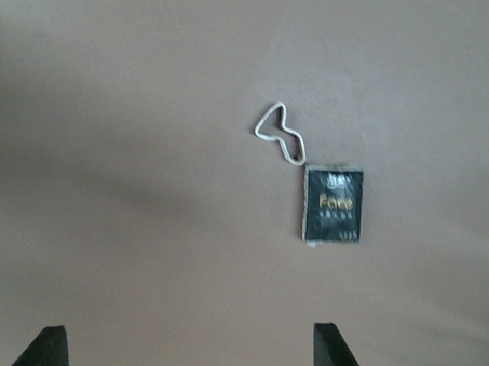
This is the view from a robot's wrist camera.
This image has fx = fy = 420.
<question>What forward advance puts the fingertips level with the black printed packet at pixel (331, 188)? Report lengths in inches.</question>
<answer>9.2 inches</answer>
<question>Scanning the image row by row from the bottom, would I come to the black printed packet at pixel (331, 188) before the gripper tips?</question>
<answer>no</answer>
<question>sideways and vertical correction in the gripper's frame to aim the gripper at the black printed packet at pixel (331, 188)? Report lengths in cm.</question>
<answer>12.0 centimetres right and 2.5 centimetres up</answer>
